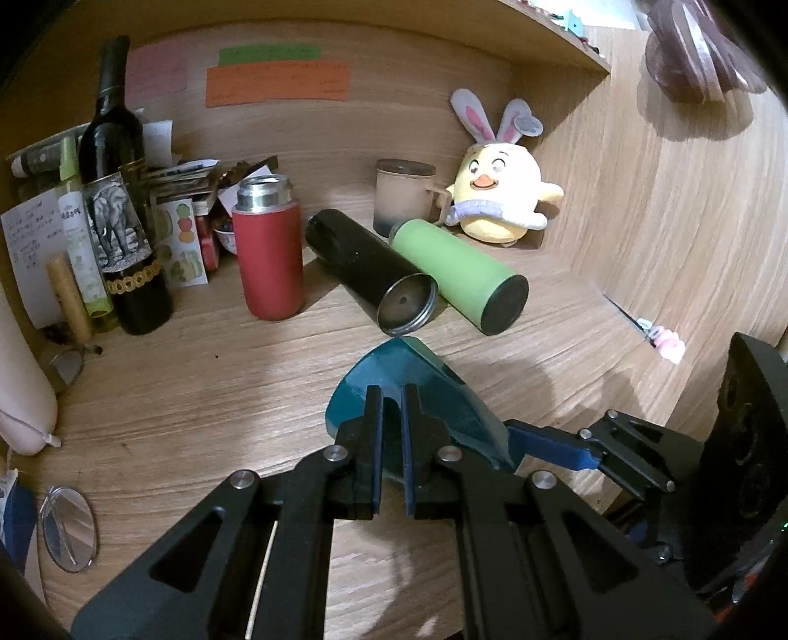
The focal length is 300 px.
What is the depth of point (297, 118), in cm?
34.5
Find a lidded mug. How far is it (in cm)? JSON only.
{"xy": [404, 194], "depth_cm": 40.2}
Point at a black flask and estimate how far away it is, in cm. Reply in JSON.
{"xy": [370, 275], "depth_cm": 25.6}
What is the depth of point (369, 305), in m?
0.254
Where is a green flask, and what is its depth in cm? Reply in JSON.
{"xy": [458, 275], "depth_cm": 28.1}
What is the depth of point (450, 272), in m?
0.290
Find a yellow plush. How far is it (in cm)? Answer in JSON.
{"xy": [498, 197], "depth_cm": 41.1}
